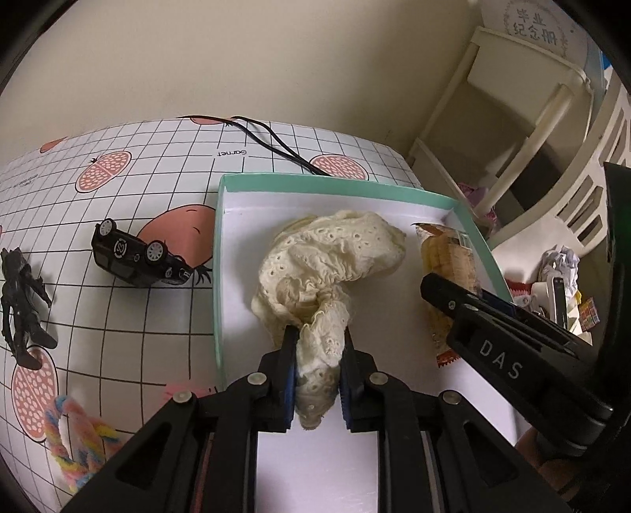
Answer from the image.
- true distance the spot at pixel [291, 399] to the spot at pixel [328, 305] (inches): 1.8
- the packet at pixel [445, 252] camera depth (inches): 5.8
